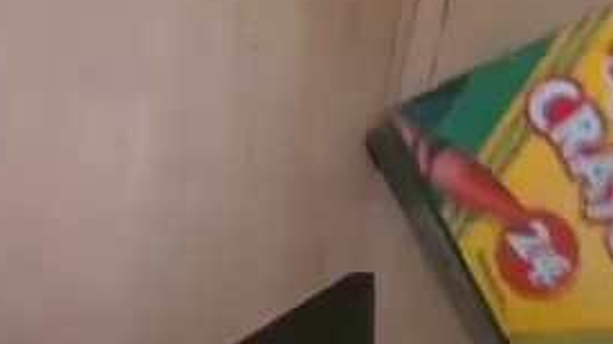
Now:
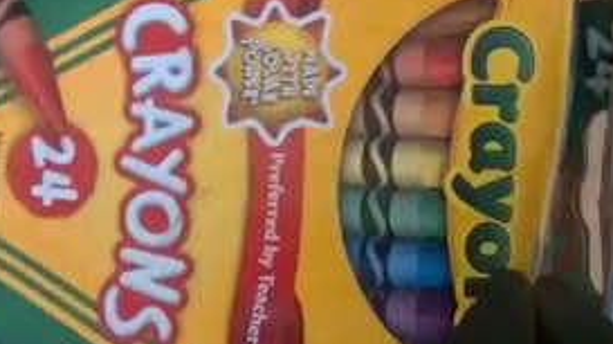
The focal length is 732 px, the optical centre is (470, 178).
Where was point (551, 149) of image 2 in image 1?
moved
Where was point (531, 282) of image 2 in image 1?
on the gripper
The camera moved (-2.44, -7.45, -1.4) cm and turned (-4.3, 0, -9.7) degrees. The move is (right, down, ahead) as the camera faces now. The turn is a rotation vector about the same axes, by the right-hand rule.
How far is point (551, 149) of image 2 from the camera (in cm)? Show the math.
Same point in image 1: it moved, so can't triangulate
Estimated depth ≈ 10.6 cm
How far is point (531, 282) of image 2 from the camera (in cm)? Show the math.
Same point in image 1: it moves with the camera, so can't triangulate
Estimated depth ≈ 10.4 cm
